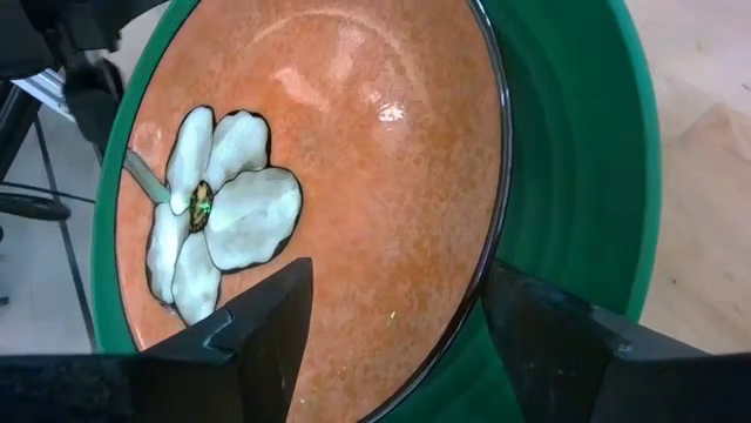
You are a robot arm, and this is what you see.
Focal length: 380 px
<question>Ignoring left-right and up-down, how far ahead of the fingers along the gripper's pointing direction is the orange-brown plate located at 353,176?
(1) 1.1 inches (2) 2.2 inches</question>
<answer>2</answer>
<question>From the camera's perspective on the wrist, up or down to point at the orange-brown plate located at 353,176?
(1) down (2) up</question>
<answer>2</answer>
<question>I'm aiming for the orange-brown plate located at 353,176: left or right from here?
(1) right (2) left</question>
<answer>2</answer>
